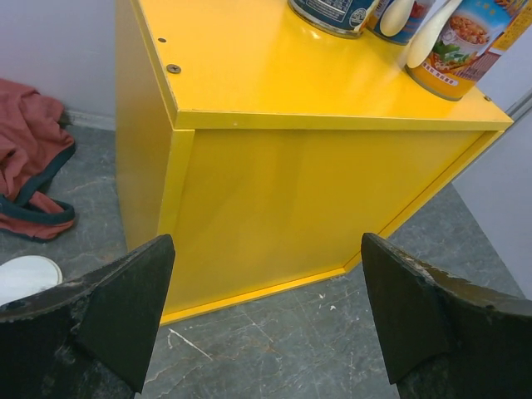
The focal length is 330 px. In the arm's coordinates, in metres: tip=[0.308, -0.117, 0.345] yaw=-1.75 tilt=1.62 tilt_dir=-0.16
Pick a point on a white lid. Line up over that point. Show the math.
White lid: pixel (25, 279)
Where the gripper would land: (172, 395)
Offset right in the image ≈ -0.177 m
Offset up in the image ≈ 0.080 m
Image right, in the arm's axes = (cos(yaw), sin(yaw)) = (cos(-1.75), sin(-1.75)) = (-0.178, -0.984)
Image up, in the arm's axes = (-sin(yaw), cos(yaw)) = (0.984, -0.178)
Move = offset right * image right + offset up * image up = -0.177 * (-0.178, -0.984) + 0.080 * (0.984, -0.178) = (0.110, 0.160) m
New position = tip + move = (0.308, -0.117) + (0.110, 0.160) = (0.418, 0.043) m
Distance to move = sqrt(0.110^2 + 0.160^2) = 0.194 m
Already lined up (within 0.02 m)? 0.194 >= 0.02, so no
